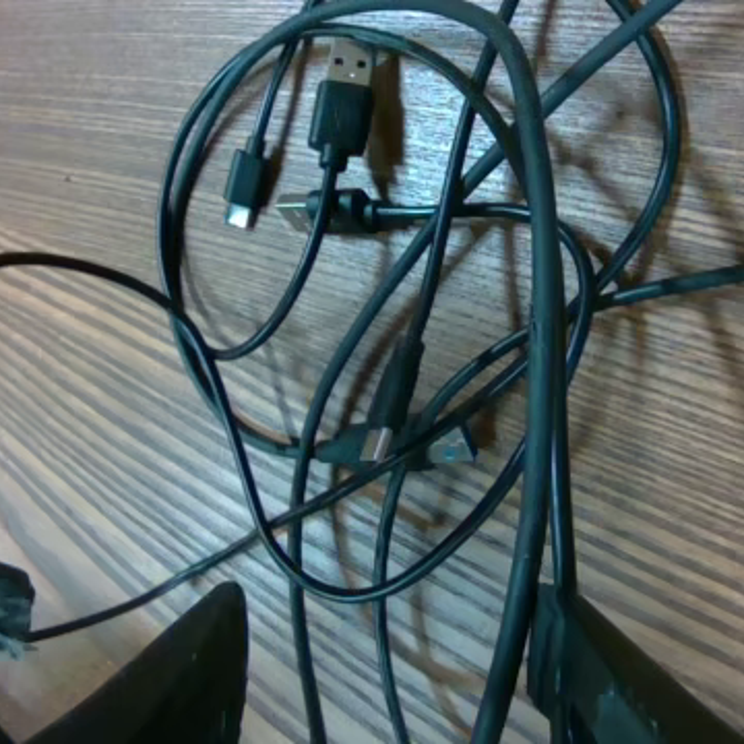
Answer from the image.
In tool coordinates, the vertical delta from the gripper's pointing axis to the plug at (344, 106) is six centimetres up.
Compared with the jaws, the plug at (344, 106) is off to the left.
